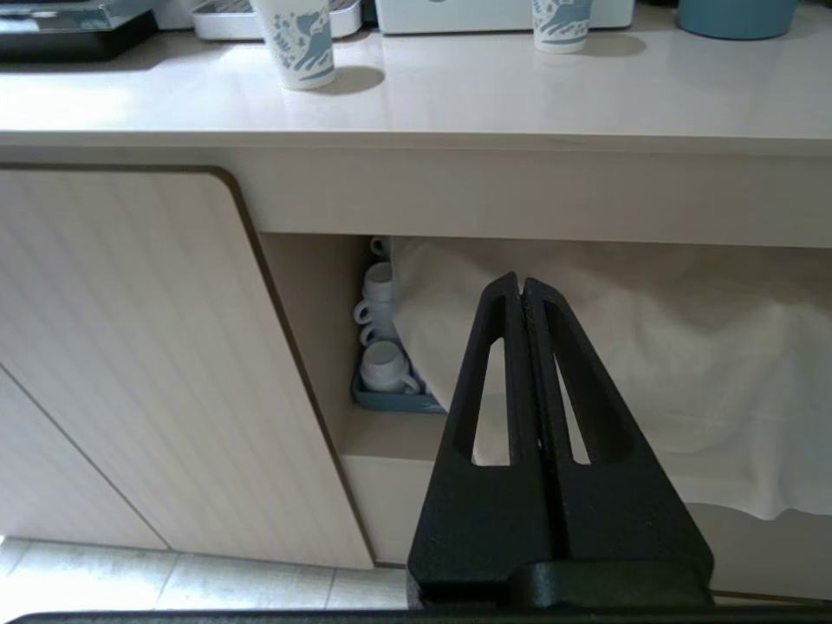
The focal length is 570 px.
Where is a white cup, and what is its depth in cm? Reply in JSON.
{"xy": [385, 365], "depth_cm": 82.8}
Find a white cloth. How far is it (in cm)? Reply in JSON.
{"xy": [758, 341], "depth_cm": 70.0}
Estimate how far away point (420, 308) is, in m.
0.783
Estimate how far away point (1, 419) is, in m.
0.820
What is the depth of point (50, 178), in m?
0.512
